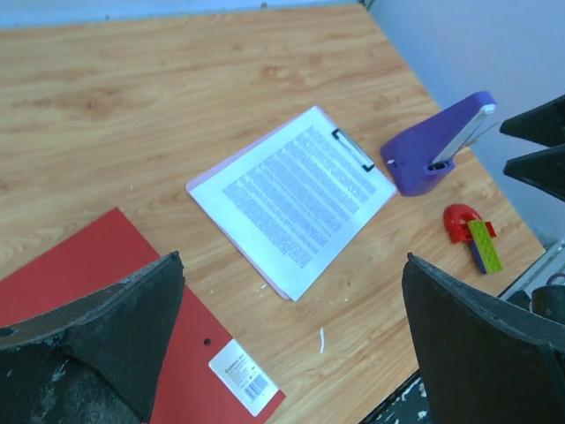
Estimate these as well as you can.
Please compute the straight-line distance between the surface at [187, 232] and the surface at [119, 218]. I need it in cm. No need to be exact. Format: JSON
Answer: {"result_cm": 9}
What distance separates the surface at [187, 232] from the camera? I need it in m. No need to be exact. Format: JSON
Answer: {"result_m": 0.51}
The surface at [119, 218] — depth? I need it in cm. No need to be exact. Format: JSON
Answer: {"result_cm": 47}
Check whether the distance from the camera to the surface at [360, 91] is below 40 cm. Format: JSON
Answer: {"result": false}
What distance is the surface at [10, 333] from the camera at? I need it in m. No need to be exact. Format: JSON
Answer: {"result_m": 0.07}
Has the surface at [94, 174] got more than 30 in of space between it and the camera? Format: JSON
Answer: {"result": false}
